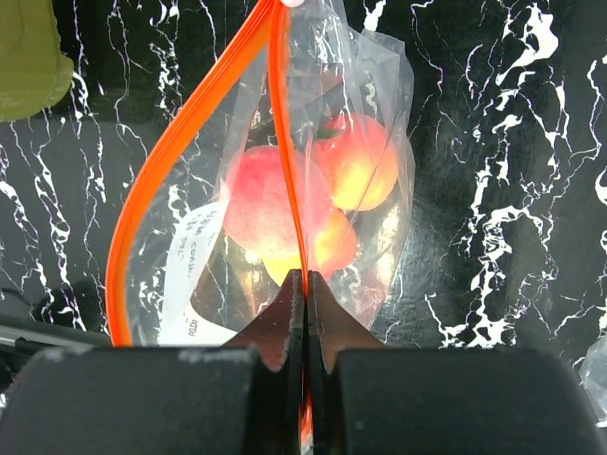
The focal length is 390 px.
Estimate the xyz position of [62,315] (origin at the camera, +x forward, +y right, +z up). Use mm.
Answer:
(493, -303, -111)

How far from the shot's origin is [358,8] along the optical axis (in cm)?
30.9

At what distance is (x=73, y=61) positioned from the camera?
0.379 meters

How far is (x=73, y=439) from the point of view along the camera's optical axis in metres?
0.030

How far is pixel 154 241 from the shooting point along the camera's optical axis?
1.403ft

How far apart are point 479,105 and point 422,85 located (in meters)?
0.048

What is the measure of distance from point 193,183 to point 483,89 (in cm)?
27.5

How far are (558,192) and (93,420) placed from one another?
369mm

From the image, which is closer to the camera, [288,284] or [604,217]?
[288,284]

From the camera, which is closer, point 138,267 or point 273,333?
point 273,333

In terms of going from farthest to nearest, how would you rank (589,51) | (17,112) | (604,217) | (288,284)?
1. (17,112)
2. (604,217)
3. (589,51)
4. (288,284)

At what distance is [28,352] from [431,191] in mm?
551

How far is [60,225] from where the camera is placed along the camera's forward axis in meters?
0.448

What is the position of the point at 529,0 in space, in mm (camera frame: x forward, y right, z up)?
(282, 166, 167)

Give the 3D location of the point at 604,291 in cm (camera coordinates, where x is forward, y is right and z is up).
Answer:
(33.4, 26.3, -5.6)

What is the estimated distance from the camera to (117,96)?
1.249 ft

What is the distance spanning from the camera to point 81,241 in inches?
17.63

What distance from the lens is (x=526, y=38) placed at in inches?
11.40

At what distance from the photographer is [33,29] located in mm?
332

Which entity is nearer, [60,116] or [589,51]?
[589,51]

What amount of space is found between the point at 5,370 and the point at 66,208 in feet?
0.882

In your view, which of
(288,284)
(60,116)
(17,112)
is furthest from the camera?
(60,116)

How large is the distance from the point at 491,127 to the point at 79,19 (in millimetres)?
383
